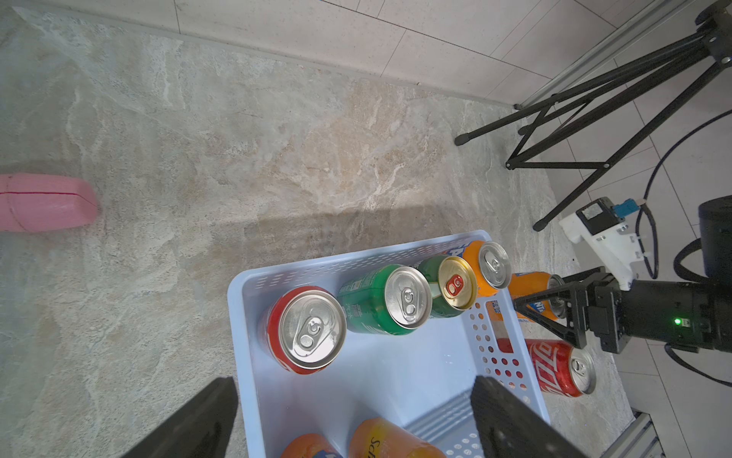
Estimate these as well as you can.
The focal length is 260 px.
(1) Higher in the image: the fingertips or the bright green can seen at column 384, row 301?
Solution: the bright green can seen at column 384, row 301
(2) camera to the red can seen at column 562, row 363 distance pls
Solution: 31.1 cm
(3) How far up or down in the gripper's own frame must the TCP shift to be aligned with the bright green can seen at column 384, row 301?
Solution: 5.8 cm down
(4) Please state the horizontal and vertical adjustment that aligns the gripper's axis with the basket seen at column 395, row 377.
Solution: 5.1 cm right and 20.6 cm down
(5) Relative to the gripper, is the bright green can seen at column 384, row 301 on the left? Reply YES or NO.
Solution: NO
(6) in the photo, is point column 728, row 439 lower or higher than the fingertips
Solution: lower
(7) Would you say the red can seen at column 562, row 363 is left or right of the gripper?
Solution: right
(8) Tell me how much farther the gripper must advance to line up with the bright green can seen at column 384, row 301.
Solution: 11.5 cm
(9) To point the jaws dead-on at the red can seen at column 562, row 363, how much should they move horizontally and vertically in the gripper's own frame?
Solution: 25.4 cm right and 17.8 cm down
